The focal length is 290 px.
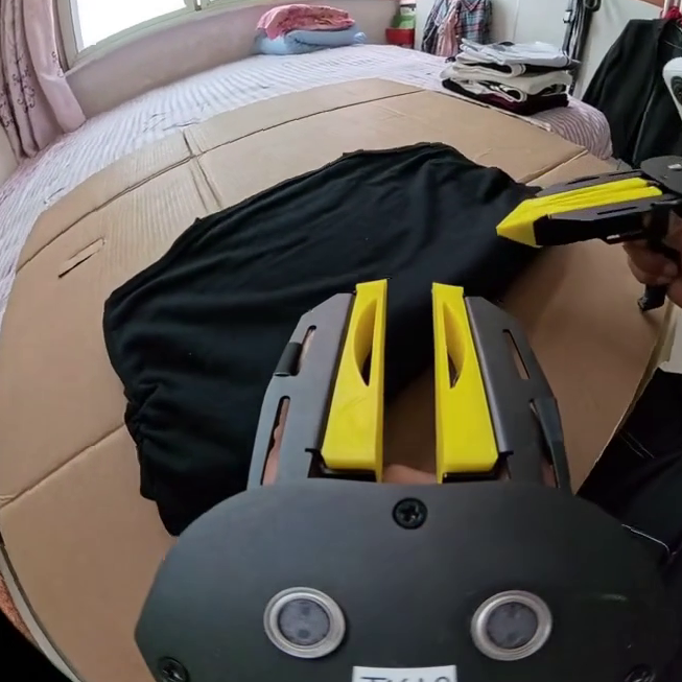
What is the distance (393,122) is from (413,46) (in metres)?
2.483

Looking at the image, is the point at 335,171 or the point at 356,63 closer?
the point at 335,171

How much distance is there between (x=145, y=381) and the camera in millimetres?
244

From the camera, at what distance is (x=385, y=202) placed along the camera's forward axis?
0.334m

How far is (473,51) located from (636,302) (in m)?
0.845

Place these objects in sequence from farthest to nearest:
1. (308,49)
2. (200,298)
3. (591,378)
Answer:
(308,49) → (200,298) → (591,378)

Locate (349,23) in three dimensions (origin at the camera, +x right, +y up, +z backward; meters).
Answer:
(-0.078, 2.136, -1.249)

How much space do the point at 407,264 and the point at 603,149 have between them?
48.30 inches

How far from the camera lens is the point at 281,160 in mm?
452

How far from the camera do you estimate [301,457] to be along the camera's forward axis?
0.233 feet

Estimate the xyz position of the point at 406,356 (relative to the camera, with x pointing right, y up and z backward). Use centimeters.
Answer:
(5.3, -1.3, -23.9)

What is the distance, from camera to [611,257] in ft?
0.856

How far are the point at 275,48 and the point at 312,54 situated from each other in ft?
1.137

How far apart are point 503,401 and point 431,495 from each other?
35mm

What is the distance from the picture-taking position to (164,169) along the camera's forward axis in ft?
1.681

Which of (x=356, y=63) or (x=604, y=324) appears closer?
(x=604, y=324)

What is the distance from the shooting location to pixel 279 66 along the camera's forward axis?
1101 millimetres

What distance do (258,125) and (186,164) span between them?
20.2cm

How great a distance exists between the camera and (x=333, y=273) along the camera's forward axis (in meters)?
0.286

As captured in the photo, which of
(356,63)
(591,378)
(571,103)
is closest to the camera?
(591,378)

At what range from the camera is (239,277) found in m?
0.300

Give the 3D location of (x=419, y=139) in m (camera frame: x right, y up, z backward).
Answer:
(0.136, 0.375, -0.450)

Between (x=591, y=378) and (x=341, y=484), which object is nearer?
(x=341, y=484)
